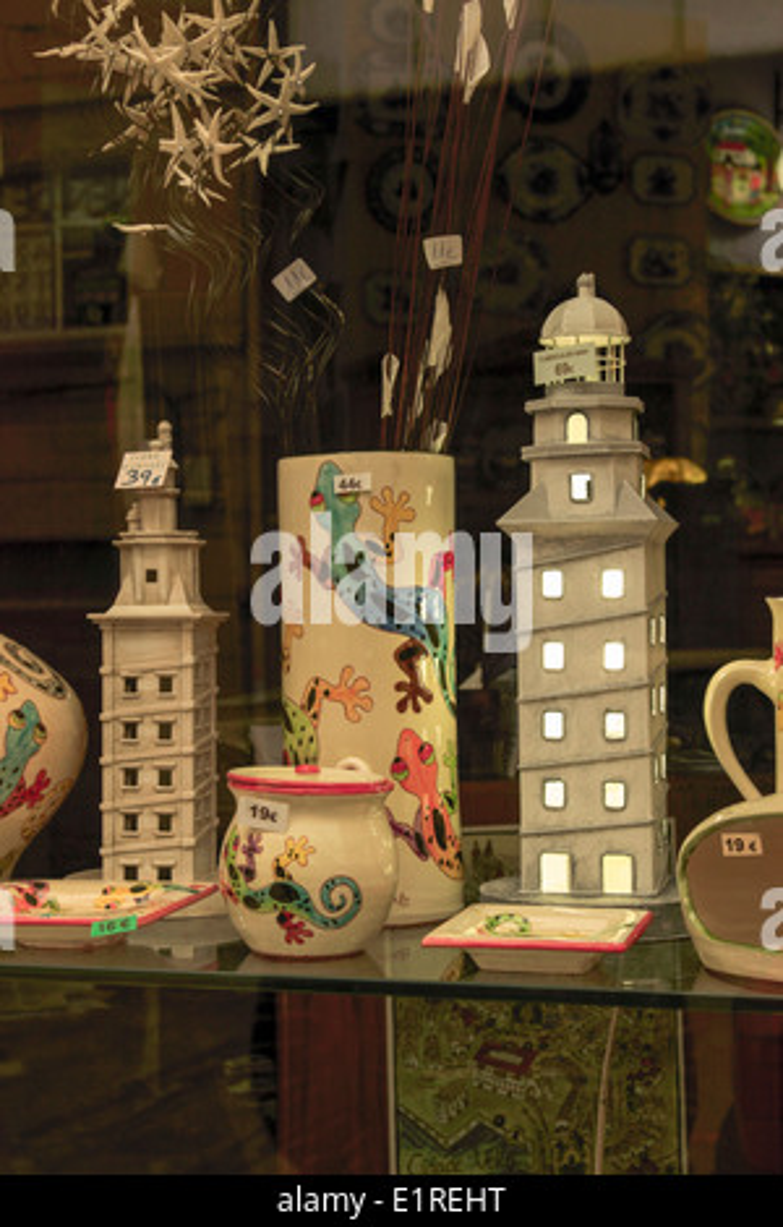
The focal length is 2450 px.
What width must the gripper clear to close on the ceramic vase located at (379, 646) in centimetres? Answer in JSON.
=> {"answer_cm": 10}
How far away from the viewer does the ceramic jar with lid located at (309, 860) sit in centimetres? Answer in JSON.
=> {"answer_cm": 129}
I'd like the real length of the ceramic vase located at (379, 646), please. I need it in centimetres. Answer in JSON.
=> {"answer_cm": 27}
